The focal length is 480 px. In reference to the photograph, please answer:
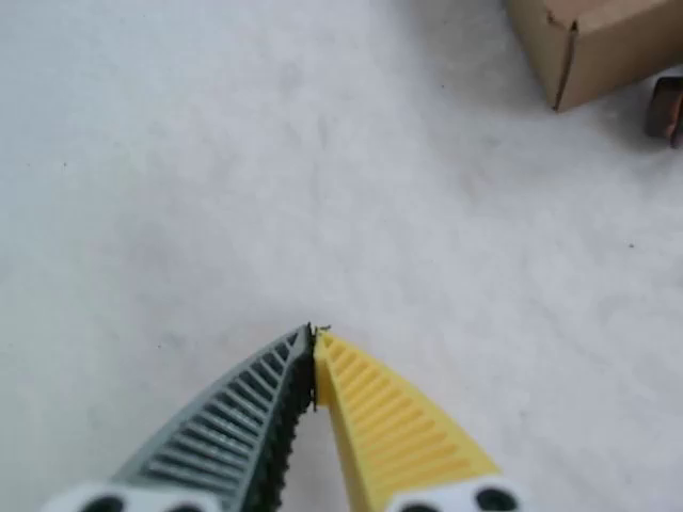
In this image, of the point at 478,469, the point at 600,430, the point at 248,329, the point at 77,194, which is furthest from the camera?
the point at 77,194

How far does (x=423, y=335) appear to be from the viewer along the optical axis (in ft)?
0.476

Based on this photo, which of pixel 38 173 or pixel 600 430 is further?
pixel 38 173

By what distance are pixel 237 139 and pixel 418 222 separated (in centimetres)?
7.5

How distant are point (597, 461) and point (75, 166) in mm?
210

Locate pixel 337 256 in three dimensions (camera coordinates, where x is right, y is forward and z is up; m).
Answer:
(-0.001, 0.158, 0.000)

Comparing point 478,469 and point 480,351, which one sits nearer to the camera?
point 478,469

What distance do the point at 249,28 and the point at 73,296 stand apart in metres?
0.123

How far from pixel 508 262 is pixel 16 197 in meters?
0.198

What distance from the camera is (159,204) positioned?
0.182 m

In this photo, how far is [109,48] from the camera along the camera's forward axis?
206 mm

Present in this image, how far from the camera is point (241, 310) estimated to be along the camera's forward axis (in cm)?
16.5

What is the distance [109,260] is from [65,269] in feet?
0.066

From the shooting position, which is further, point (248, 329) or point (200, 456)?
point (248, 329)

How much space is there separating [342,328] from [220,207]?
6.4cm

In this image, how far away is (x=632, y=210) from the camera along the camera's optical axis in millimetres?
136

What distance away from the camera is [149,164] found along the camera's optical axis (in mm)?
187

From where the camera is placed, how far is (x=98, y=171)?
7.64 inches

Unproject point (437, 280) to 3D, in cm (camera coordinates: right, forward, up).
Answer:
(2.9, 14.7, -0.7)

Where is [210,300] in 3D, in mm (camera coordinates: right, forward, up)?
(-46, 169, -15)

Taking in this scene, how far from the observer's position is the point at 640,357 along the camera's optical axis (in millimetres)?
128

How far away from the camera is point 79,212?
0.632ft

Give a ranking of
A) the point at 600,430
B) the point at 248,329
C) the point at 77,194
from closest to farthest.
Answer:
the point at 600,430 → the point at 248,329 → the point at 77,194
